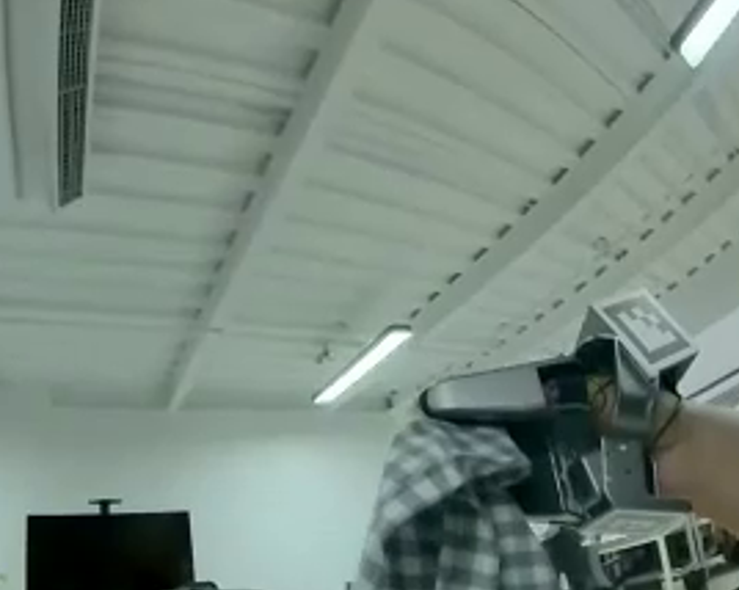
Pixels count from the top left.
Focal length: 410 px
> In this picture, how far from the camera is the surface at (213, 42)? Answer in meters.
Close to 1.474 m.
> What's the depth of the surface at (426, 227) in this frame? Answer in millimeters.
Approximately 2843 mm.
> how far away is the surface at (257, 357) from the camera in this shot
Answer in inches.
The depth is 138.6 in.
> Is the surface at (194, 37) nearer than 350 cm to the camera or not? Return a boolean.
true
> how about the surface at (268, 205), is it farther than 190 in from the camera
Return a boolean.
false
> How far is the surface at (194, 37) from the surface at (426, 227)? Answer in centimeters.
They're about 180.1 cm apart.
